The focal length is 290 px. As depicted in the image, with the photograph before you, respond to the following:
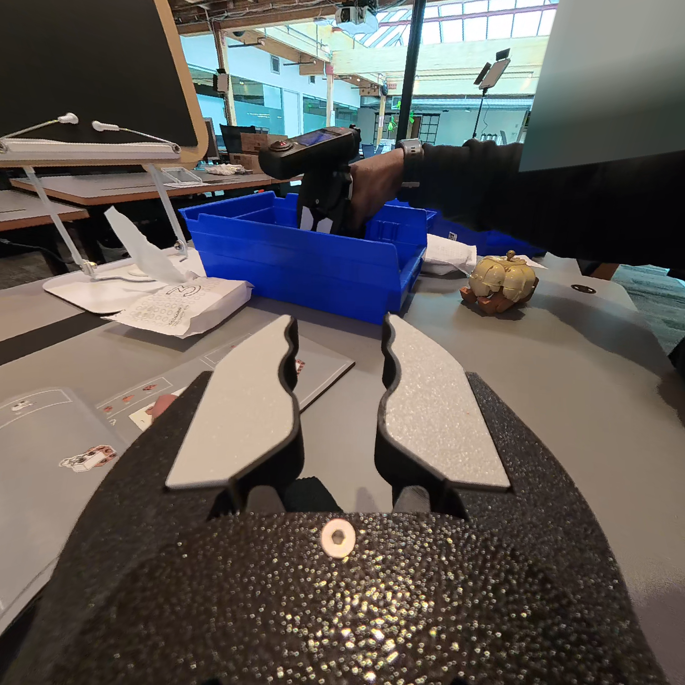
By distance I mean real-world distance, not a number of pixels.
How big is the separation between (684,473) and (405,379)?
0.269 m

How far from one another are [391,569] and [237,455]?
0.040 m

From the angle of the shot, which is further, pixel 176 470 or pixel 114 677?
pixel 176 470

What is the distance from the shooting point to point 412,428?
73 mm

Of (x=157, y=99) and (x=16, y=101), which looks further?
(x=157, y=99)

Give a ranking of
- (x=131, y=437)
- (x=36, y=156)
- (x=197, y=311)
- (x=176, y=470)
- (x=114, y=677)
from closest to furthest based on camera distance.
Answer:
(x=114, y=677)
(x=176, y=470)
(x=131, y=437)
(x=197, y=311)
(x=36, y=156)

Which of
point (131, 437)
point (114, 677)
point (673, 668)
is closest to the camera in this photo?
point (114, 677)

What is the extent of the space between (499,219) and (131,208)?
183.0 centimetres

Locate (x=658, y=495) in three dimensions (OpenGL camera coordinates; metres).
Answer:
(0.210, -0.102, -0.191)

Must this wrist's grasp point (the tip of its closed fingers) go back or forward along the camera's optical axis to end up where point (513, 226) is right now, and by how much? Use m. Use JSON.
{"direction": "forward", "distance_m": 0.238}

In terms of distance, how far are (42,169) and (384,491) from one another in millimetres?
2609

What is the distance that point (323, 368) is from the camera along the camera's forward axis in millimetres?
280

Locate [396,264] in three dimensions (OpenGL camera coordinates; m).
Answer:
(0.056, 0.080, -0.294)

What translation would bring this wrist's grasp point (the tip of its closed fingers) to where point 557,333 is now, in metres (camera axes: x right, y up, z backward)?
(0.270, 0.001, -0.217)

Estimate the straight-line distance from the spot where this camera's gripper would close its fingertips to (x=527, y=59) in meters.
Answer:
6.941

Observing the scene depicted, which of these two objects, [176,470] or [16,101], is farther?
[16,101]

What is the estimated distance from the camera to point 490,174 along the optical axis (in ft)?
1.176

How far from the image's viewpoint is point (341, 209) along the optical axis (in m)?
0.358

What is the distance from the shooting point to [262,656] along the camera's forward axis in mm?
38

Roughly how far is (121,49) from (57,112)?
0.416ft

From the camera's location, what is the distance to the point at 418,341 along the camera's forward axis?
0.107 m

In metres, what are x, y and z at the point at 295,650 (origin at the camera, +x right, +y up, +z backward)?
(-0.006, -0.041, -0.038)

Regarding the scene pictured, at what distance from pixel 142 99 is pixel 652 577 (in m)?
0.690

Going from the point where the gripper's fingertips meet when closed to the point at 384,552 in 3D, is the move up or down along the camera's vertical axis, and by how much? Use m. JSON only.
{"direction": "down", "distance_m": 0.045}

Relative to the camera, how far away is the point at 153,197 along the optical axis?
145.2cm

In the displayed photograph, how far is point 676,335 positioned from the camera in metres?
1.932

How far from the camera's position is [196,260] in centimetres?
48.8
